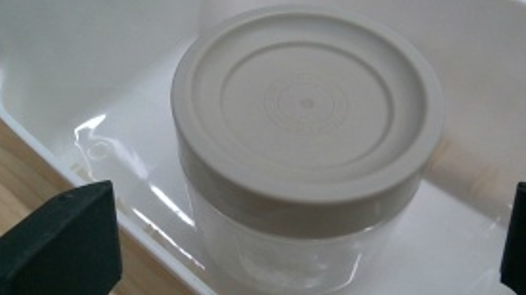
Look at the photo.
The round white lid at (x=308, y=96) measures 0.072 m across.
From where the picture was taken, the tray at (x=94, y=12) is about 0.195 m away.
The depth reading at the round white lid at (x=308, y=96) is 0.126 m.
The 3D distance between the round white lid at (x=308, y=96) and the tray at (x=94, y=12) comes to 0.128 m.
